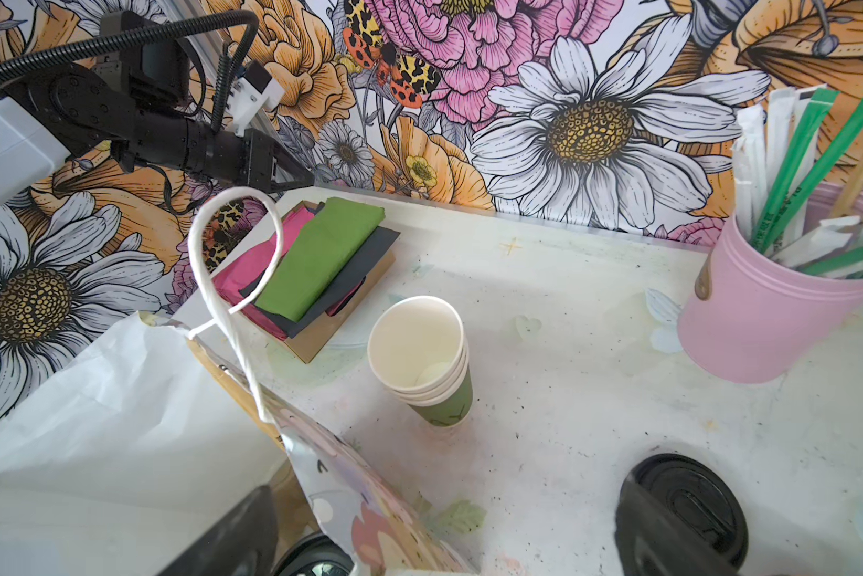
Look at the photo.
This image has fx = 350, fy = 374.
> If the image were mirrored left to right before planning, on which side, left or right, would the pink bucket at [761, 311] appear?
Left
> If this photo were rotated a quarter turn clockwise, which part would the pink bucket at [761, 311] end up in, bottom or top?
Bottom
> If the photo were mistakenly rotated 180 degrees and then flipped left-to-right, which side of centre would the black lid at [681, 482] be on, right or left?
Right
